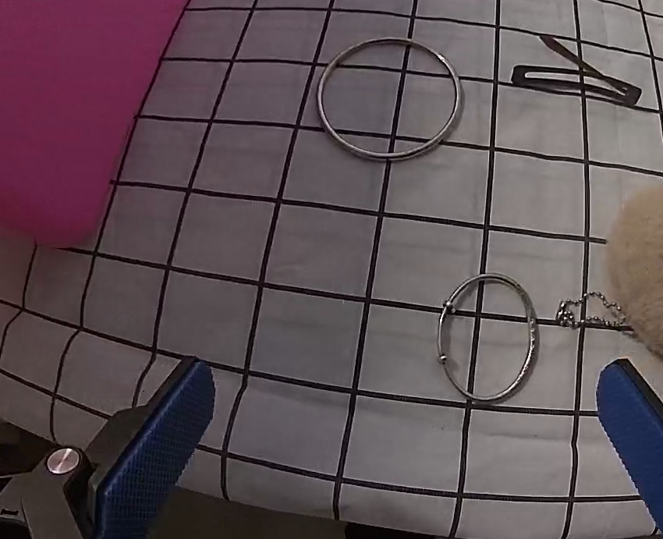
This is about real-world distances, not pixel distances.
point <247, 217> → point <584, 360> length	159 millimetres
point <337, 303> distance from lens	197 millimetres
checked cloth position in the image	<329, 235>
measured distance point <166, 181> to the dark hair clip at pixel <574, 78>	212 millimetres
